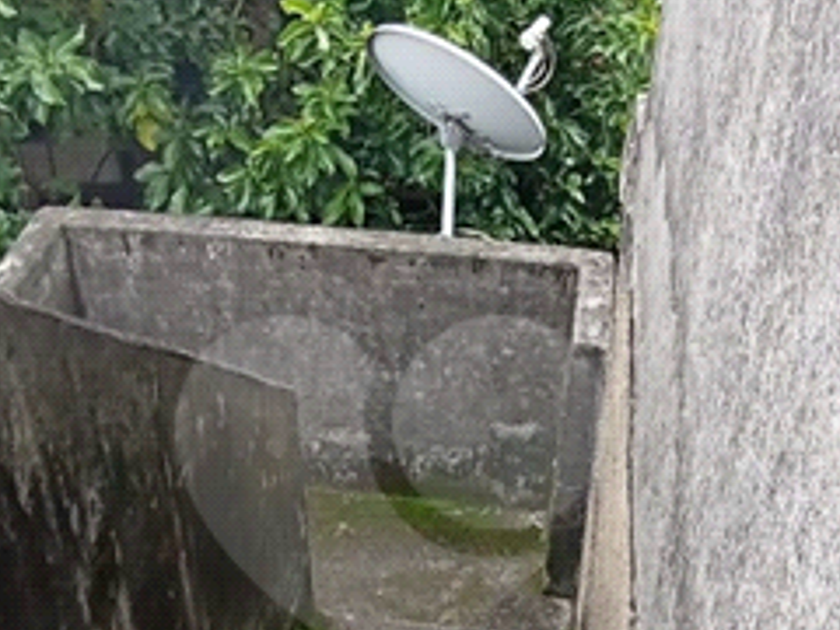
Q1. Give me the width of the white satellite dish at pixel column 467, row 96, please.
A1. Something like 62.5 centimeters.

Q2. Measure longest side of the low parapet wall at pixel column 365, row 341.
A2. Around 194.7 centimeters long.

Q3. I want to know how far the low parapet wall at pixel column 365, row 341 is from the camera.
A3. I'd say 479.5 centimeters.

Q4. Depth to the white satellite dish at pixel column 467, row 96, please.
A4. 382.9 centimeters from the camera.

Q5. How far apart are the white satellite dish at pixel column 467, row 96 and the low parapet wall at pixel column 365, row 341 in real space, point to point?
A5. Close to 114.8 centimeters.

